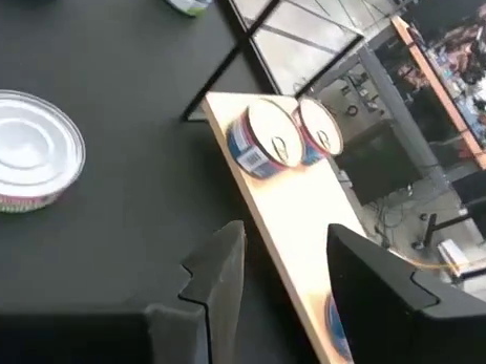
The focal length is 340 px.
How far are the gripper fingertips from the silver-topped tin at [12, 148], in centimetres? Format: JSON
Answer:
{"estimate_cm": 21.8}
